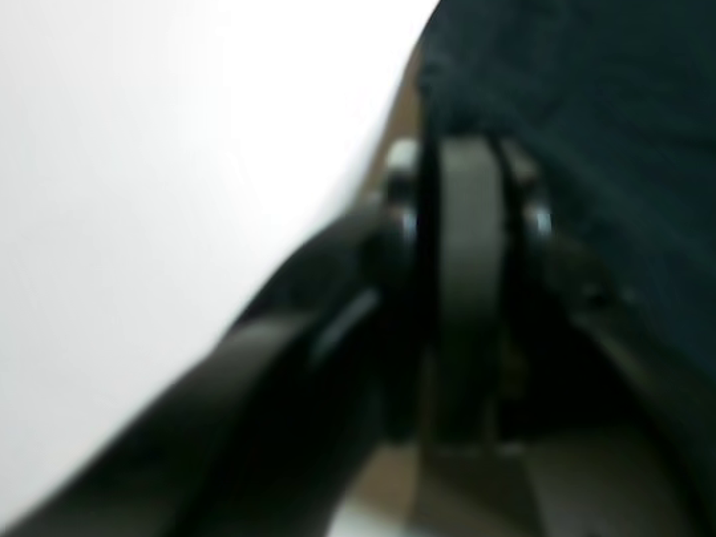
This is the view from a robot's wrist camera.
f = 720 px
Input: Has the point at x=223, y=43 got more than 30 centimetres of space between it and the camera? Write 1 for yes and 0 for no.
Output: 0
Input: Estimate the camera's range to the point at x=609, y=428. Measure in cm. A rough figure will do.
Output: 7
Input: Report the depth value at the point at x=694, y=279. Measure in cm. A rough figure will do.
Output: 21
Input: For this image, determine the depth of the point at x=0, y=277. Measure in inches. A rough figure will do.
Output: 7
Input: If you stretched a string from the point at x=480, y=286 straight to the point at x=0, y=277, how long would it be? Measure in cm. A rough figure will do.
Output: 13
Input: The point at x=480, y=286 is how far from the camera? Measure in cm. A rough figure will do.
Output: 10
